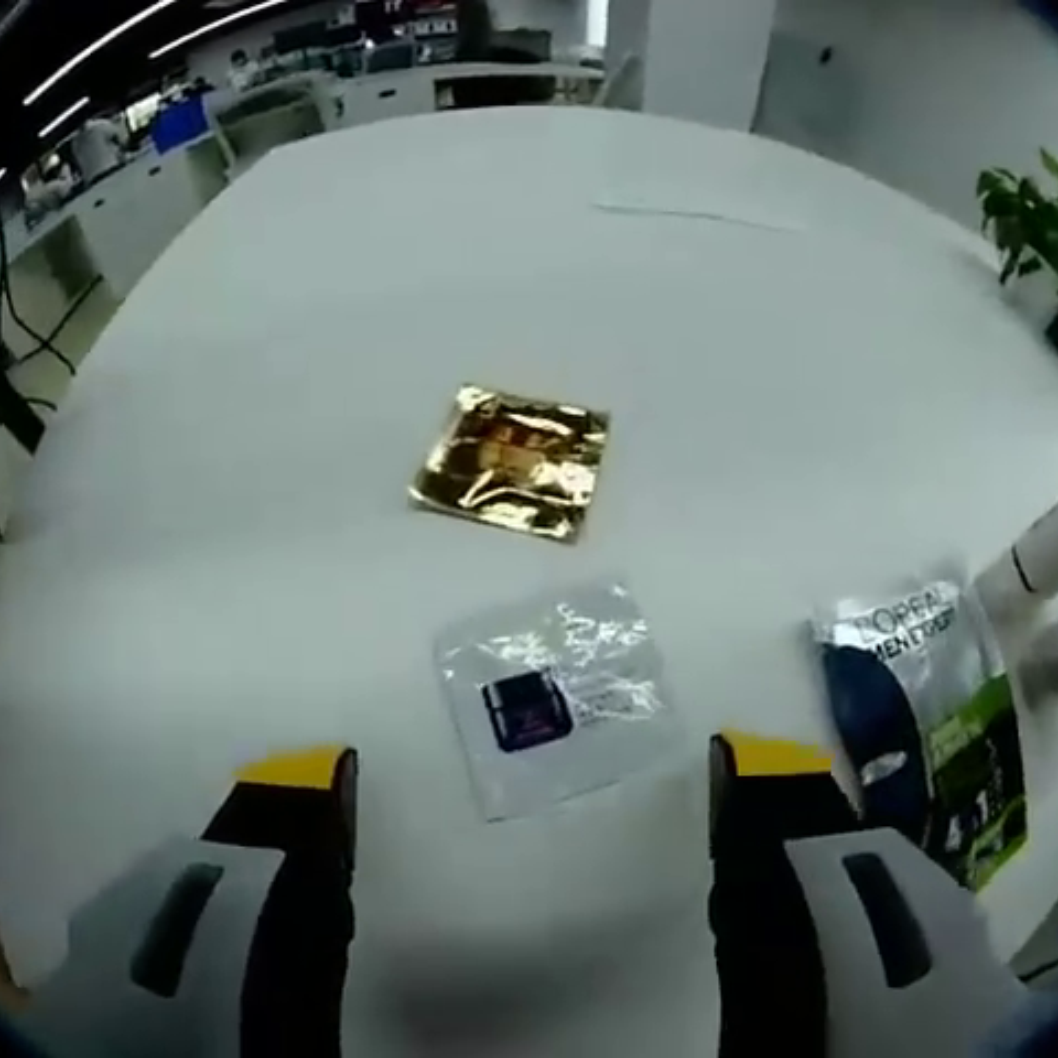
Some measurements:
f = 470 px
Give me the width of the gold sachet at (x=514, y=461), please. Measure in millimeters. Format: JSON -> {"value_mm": 64}
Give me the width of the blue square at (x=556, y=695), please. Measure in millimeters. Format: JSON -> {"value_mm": 24}
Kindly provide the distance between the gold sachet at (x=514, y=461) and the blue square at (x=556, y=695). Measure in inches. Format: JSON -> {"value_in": 3.5}
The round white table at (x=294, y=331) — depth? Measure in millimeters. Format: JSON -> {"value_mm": 227}
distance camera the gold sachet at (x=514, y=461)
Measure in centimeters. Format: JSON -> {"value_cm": 17.8}
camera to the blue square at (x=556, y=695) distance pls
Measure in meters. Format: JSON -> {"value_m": 0.135}
